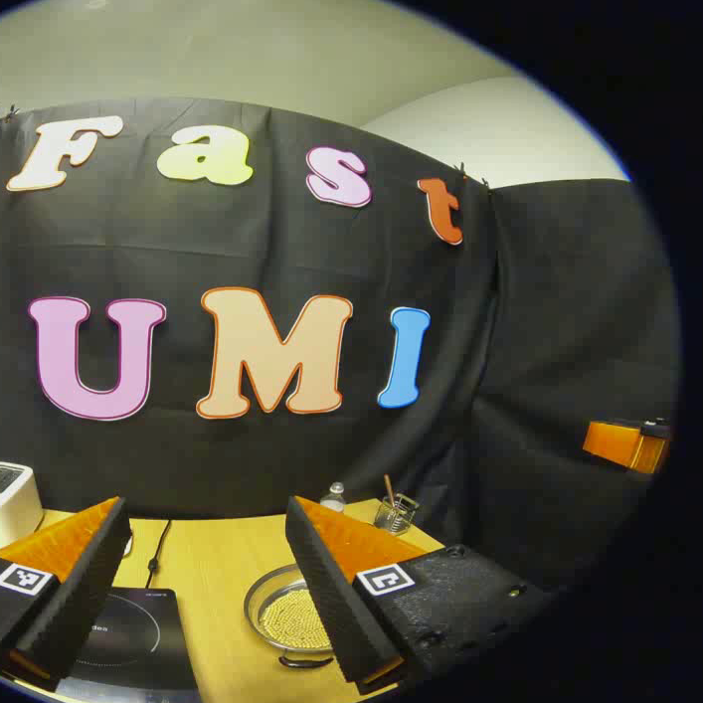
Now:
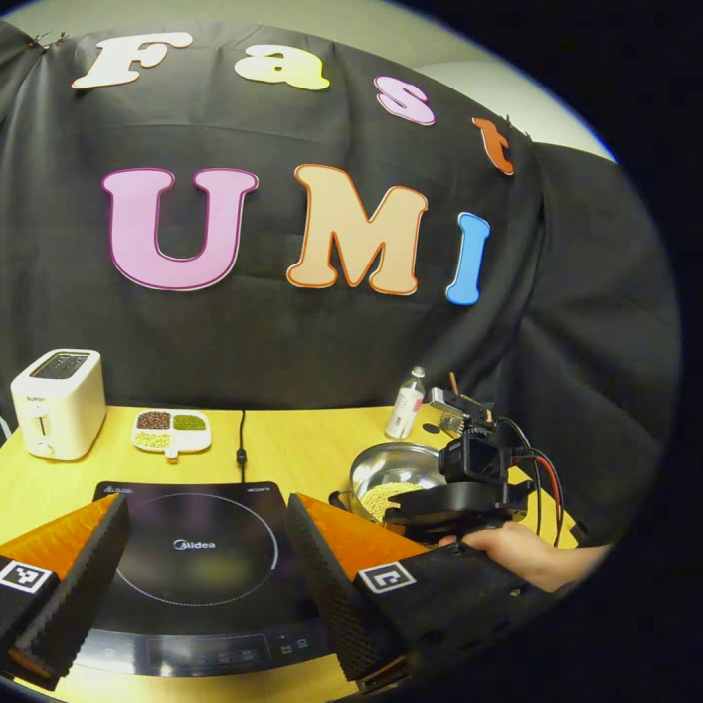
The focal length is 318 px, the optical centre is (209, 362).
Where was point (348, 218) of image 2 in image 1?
[260, 343]
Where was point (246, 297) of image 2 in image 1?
[162, 426]
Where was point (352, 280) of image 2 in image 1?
[266, 406]
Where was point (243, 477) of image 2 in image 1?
[148, 583]
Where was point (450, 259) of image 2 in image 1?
[382, 362]
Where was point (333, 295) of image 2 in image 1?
[248, 421]
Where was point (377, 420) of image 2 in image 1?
hidden
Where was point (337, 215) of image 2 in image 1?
[247, 342]
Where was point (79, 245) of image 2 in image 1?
[11, 368]
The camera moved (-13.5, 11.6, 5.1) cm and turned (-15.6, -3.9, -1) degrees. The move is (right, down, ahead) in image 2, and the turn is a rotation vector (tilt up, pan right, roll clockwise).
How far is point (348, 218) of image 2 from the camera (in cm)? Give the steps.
In image 1: (260, 343)
Lens distortion: too large to triangulate
Depth by eye ≈ 55.6 cm
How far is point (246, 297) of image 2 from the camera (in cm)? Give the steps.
In image 1: (162, 426)
Lens distortion: too large to triangulate
Depth by eye ≈ 64.0 cm
